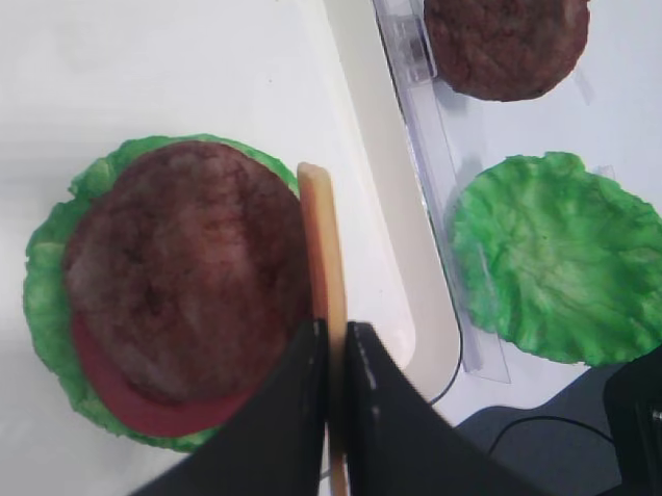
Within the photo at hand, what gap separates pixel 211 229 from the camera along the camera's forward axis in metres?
0.179

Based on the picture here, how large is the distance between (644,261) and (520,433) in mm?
212

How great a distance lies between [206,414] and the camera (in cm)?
18.6

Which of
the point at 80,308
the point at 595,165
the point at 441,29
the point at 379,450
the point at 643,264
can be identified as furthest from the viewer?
the point at 595,165

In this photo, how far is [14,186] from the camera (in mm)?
186

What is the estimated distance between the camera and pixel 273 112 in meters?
0.236

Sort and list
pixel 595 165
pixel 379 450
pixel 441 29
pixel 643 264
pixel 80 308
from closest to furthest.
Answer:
1. pixel 379 450
2. pixel 80 308
3. pixel 643 264
4. pixel 441 29
5. pixel 595 165

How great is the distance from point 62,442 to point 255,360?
0.262 feet

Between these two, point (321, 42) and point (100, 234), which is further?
point (321, 42)

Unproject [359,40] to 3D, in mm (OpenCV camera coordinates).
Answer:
(14, -102, 246)

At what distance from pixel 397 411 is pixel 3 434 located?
169mm

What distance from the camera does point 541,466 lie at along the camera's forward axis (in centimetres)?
42.9

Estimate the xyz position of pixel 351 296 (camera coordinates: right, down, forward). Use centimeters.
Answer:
(1.0, 2.5, 25.9)

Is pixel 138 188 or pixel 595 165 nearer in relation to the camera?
pixel 138 188

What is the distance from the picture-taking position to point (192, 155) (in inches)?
6.88

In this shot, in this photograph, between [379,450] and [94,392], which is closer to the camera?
[379,450]

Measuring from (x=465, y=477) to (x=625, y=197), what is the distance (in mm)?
208

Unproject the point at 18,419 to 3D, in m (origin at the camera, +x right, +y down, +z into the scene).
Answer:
(-0.112, 0.061, 0.187)

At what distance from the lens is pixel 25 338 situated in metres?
0.188

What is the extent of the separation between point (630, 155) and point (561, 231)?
182mm

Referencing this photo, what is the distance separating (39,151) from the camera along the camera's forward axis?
0.623ft

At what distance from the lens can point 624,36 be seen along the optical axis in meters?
0.386

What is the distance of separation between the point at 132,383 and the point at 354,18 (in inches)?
7.42
